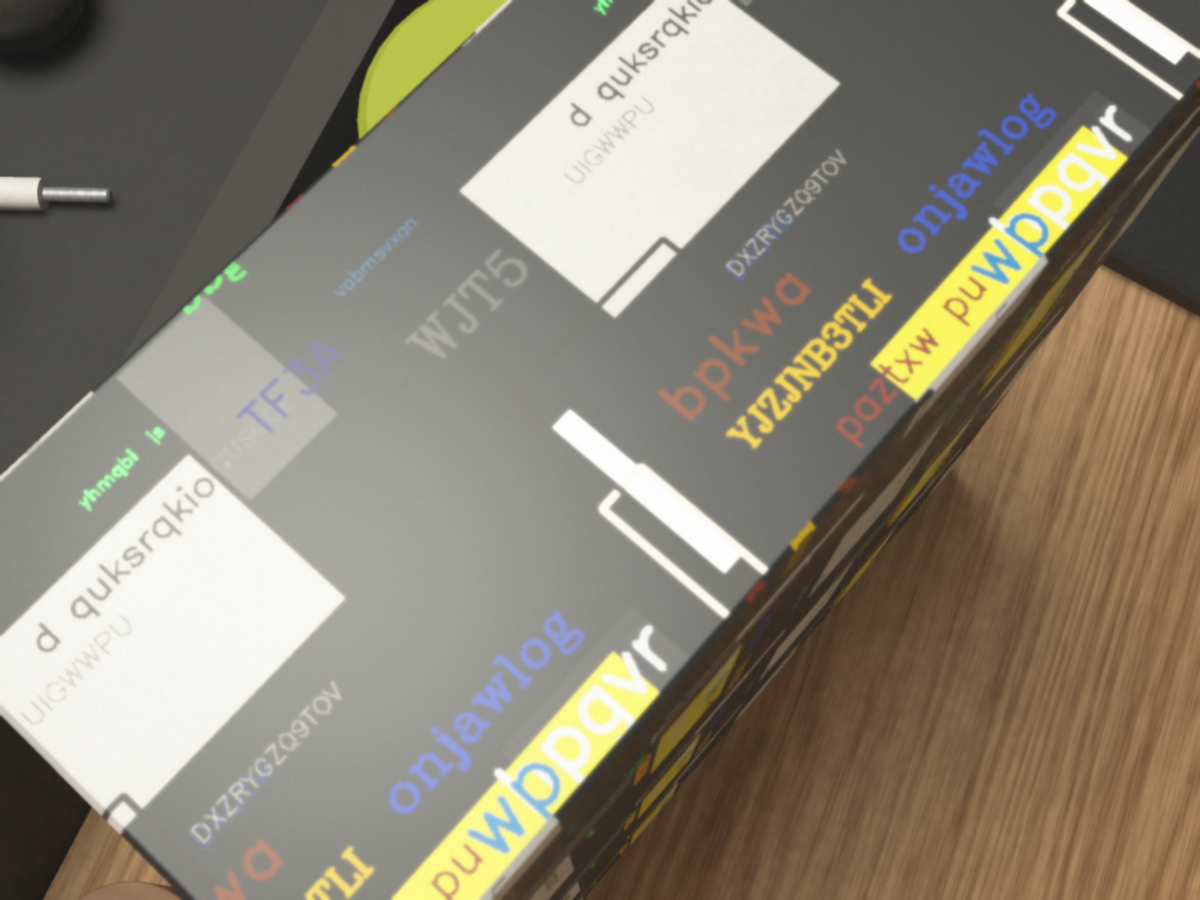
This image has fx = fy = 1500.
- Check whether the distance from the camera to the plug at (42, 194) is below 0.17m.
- No.
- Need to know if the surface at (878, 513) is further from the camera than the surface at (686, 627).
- Yes.
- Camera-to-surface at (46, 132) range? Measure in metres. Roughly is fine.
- 0.41m.
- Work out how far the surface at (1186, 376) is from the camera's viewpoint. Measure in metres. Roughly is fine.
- 0.39m.
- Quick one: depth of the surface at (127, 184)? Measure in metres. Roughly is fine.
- 0.40m.
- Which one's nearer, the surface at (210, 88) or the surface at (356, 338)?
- The surface at (356, 338).
